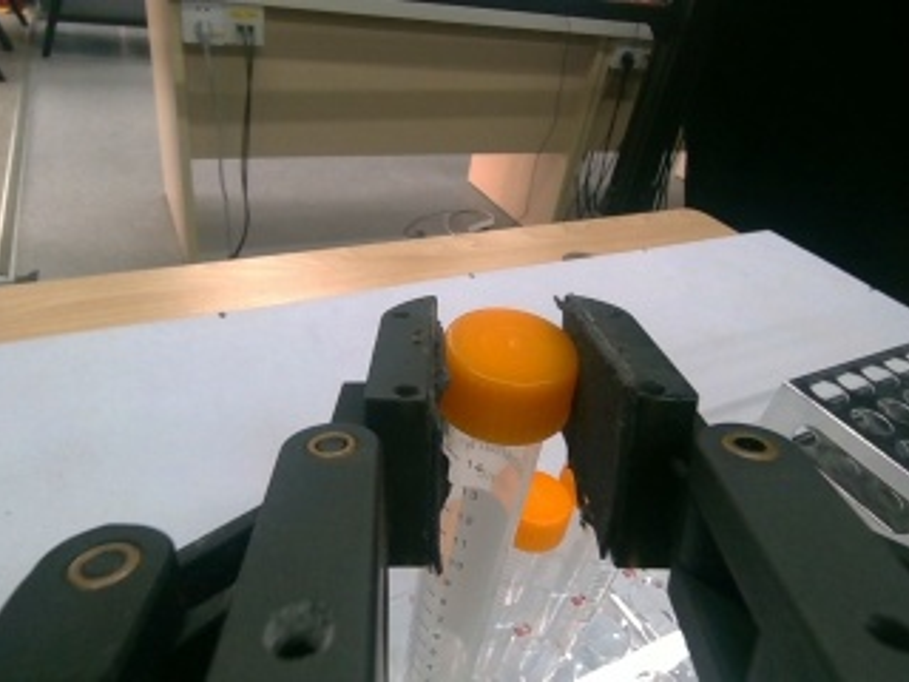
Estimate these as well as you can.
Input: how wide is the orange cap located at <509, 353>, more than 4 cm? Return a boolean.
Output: false
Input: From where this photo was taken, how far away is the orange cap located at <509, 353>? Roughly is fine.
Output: 10 cm
